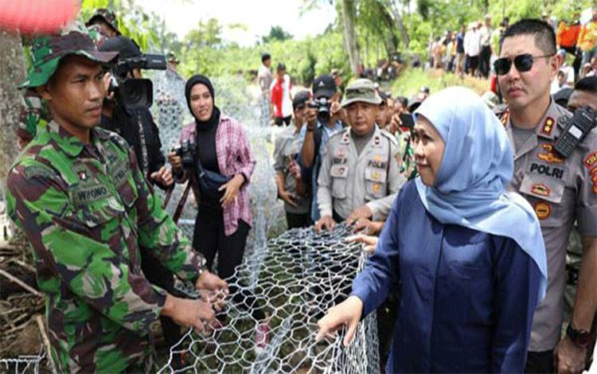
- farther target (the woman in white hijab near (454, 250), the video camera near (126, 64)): The video camera
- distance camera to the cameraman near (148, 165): 251 cm
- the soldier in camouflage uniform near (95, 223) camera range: 157 cm
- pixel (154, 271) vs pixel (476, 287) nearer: Pixel (476, 287)
